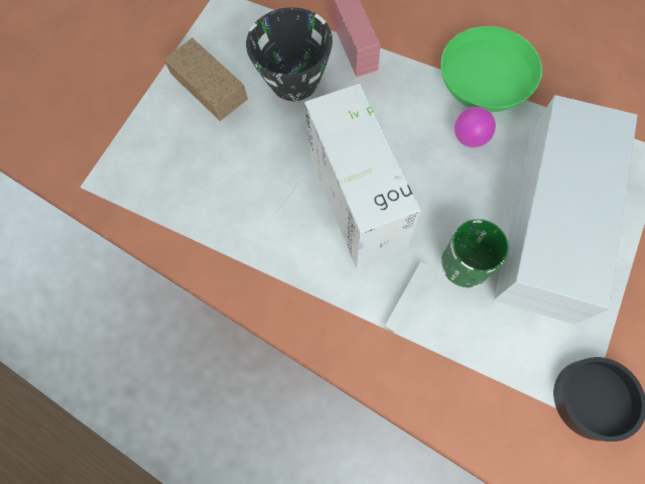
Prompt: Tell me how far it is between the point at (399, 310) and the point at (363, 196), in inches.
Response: 5.1 inches

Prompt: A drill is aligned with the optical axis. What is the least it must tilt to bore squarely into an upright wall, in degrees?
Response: 70 degrees

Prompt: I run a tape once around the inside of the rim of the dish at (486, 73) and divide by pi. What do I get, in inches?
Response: 4.3 inches

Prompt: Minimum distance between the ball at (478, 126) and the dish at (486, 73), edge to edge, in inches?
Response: 0.3 inches

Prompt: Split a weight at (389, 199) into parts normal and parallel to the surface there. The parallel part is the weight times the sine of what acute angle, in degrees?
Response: 0 degrees

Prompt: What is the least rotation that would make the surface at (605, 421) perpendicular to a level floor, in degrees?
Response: 90 degrees

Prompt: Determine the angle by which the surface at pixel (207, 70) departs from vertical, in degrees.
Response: 90 degrees

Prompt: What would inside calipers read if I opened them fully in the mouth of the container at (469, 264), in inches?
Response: 1.9 inches

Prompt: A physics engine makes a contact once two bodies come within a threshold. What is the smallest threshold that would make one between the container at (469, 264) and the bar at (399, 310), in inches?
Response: 0.5 inches

